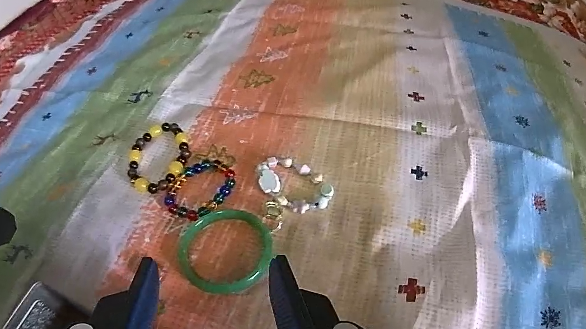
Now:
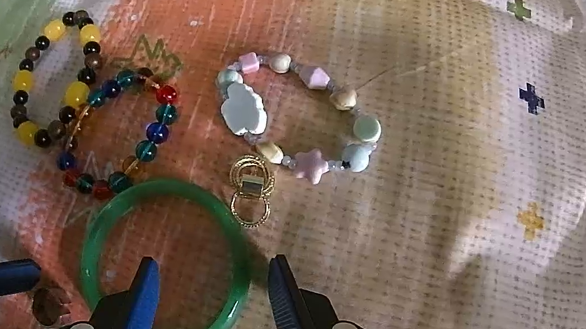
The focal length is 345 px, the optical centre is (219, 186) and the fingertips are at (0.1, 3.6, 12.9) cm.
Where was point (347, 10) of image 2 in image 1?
[321, 138]
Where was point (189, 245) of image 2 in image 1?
[240, 240]
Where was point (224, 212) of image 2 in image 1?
[261, 225]
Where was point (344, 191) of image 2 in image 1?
[316, 217]
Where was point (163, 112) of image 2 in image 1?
[228, 181]
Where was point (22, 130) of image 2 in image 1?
[137, 182]
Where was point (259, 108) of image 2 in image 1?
[277, 180]
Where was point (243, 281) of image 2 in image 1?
[268, 254]
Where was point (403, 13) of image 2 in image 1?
[350, 138]
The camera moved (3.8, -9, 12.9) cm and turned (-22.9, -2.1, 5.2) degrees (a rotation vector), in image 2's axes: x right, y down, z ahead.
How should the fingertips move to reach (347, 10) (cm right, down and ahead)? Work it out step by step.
Same point in image 1: (321, 138)
Lens distortion: too large to triangulate
Depth ≈ 14.0 cm
Right of the camera ≈ 6.1 cm
Down from the camera ≈ -8.3 cm
From the fingertips = (right, down, depth) - fingertips = (6.1, -8.3, 14.0) - (0.1, 3.6, 12.9) = (6.0, -11.9, 1.1) cm
Between the fingers? no
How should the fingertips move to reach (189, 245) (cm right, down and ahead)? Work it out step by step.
Same point in image 1: (240, 240)
Lens distortion: small
Without the rotation = (240, 240) rotated by (22.9, 2.1, -5.2) degrees = (252, 97)
Disparity in y = 97 - 245 = -148 px
Pixels from centre = 97 - 186 = -89 px
Depth = (focal length · move down - pixels from centre · move ahead) / disparity = (345 · (-9) - (-89) · 12.9) / (-148) = (-3105 - (-1148.1)) / (-148) = -1956.9 / (-148) = 13.2 cm
Right of the camera = (x - centre x) · depth / focal length = (189 - 219) · 13.2 / 345 = -1.1 cm
Down from the camera = (y - centre y) · depth / focal length = (245 - 186) · 13.2 / 345 = 2.3 cm
From the fingertips = (right, down, depth) - fingertips = (-1.1, 2.3, 13.2) - (0.1, 3.6, 12.9) = (-1.2, -1.3, 0.3) cm
Between the fingers? maybe
